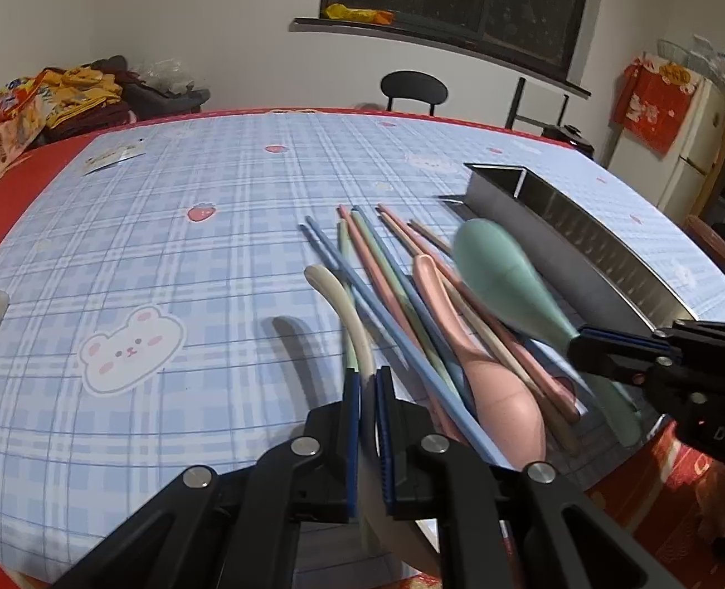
Find how much deeper the chair seen at <412, 87> is than the green spoon seen at <504, 277> in this image. (Unit: centimeters) Round it. Leave out the unit.
90

Need depth of point <243, 409> from the camera. (Unit: centimeters) Round it. Leave out the unit.
14

Along the camera's viewing axis, how much farther is point <212, 210> than point <350, 272>? (Unit: centimeters) Round it. Leave out the unit.
4

How far does the camera sit from point <236, 110>? (Unit: centimeters) Round it. Leave out the unit.
51

